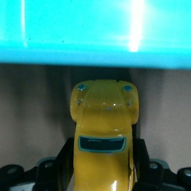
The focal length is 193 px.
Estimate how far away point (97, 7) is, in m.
0.151
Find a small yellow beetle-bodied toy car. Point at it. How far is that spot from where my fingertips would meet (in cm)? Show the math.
Where the fingertips would meet: pixel (105, 155), depth ≈ 16.4 cm
Small yellow beetle-bodied toy car: pixel (104, 148), depth ≈ 12.1 cm
Forward = object depth − fingertip depth = 12.1 − 16.4 = -4.3 cm
Right of the fingertips ≈ 0.2 cm
Down from the fingertips ≈ -2.1 cm
Distance = √(forward² + right² + down²) = √((-4.3)² + 0.2² + (-2.1)²) = 4.8 cm
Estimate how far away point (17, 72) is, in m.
0.154
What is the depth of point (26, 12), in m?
0.149
